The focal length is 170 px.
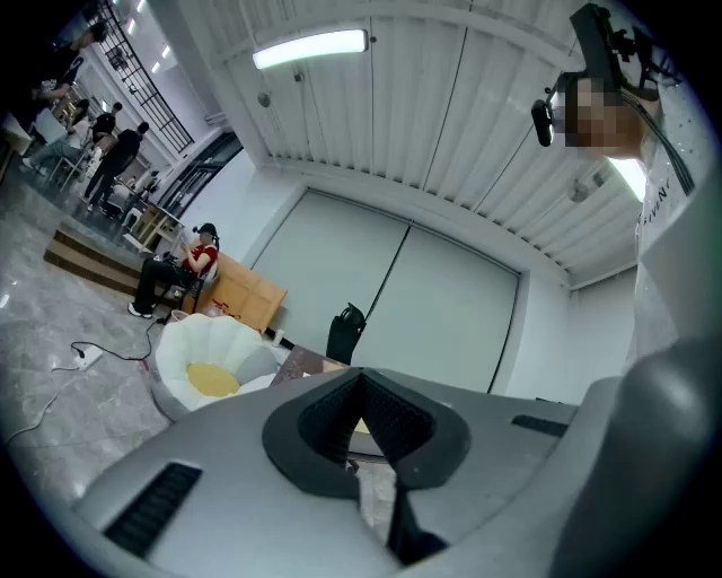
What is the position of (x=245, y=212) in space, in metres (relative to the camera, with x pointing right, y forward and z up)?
(-1.644, 2.048, 1.067)

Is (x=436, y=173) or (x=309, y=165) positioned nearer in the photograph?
(x=436, y=173)

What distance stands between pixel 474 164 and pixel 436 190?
56.8 cm

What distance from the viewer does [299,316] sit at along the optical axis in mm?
1793

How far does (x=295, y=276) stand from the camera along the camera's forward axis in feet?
6.344

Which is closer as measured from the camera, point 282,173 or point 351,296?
point 351,296

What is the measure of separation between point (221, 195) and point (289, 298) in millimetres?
2347

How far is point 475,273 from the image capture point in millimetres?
1828

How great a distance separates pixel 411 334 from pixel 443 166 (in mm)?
1810

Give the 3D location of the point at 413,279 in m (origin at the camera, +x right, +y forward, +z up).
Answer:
(0.597, 1.845, 0.086)

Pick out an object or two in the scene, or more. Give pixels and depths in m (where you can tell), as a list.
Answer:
- seat (209, 367): 0.826 m
- book (301, 362)

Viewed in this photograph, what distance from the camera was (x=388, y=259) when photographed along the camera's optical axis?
1.932m

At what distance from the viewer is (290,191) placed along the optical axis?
210.5 centimetres

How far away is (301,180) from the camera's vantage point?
85.30 inches

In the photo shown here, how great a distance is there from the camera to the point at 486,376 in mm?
1502

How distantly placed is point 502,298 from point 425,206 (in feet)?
4.839

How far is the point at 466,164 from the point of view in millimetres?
1298

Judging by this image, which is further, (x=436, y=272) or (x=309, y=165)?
(x=309, y=165)
